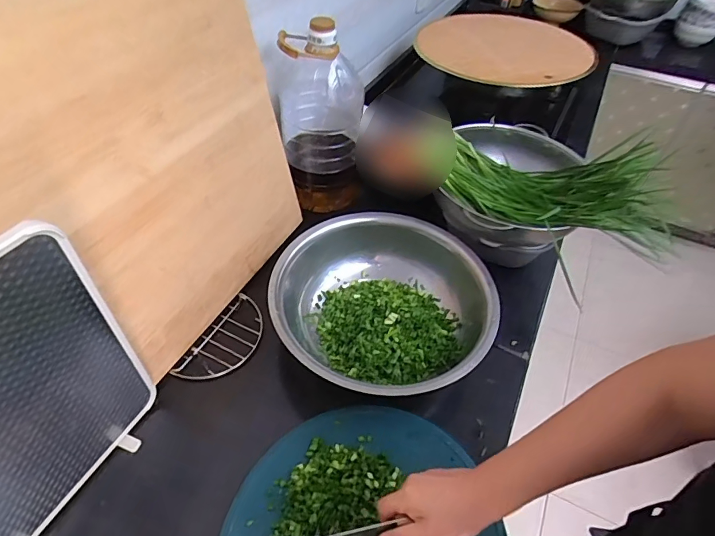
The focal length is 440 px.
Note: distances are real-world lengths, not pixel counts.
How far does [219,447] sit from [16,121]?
463 millimetres

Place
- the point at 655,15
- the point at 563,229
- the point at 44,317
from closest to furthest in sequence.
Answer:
1. the point at 44,317
2. the point at 563,229
3. the point at 655,15

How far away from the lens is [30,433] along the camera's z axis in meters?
0.455

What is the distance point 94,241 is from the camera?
512 millimetres

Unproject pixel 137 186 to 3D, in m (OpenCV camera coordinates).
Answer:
(-0.279, -0.104, 0.554)

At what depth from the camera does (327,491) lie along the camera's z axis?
541 mm

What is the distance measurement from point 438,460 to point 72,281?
0.496 meters

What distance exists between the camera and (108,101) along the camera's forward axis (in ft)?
1.618

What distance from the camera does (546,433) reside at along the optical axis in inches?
16.44

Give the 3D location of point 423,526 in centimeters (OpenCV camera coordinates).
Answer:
(6.3, 24.8, 42.7)

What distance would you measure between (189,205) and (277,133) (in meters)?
0.221

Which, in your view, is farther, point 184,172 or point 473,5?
point 473,5

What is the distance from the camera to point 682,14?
1586 mm

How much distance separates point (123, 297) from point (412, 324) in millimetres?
414

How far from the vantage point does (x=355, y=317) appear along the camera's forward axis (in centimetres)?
71.5

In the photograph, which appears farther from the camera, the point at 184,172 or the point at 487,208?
the point at 487,208

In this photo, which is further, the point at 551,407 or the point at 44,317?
the point at 551,407

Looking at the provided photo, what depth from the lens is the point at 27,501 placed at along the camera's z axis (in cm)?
49.3

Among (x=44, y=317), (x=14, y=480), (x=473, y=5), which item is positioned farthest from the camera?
(x=473, y=5)

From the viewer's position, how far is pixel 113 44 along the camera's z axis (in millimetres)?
477

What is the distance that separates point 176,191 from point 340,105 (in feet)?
1.201

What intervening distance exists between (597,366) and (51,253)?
1734mm

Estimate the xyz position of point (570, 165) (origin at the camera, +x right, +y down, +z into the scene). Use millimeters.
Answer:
(409, -196, 851)
